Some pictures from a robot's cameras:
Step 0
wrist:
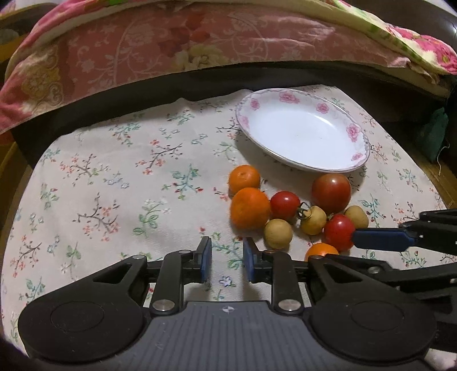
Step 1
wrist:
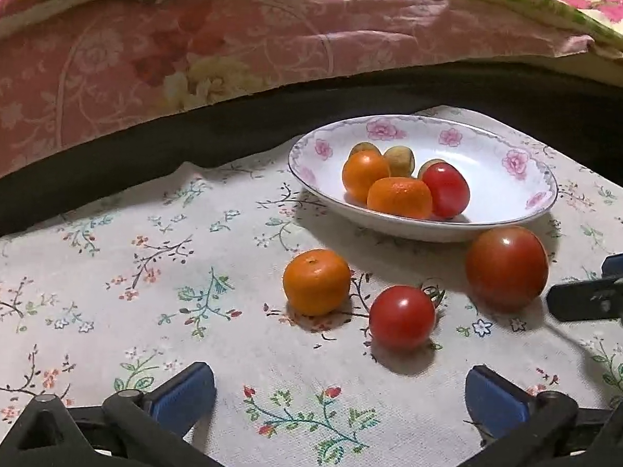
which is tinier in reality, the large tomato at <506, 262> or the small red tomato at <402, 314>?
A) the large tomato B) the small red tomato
B) the small red tomato
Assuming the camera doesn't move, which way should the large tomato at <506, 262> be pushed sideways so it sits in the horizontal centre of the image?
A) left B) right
A) left
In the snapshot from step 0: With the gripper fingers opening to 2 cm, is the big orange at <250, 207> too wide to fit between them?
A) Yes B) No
A) Yes
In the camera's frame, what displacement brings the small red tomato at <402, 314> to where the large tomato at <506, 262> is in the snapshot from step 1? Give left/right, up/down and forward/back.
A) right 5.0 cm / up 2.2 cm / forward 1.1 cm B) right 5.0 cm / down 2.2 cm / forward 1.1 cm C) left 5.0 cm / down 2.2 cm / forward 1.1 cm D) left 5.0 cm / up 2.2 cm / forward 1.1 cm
A) right 5.0 cm / up 2.2 cm / forward 1.1 cm
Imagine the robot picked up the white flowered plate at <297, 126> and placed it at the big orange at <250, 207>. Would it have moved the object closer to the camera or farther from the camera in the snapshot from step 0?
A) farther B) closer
B) closer
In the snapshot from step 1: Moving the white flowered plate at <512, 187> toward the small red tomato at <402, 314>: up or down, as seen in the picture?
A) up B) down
B) down
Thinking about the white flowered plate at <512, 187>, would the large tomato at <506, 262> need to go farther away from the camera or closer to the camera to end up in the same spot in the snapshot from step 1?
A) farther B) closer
A) farther
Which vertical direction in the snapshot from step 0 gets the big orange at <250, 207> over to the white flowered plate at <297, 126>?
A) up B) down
A) up
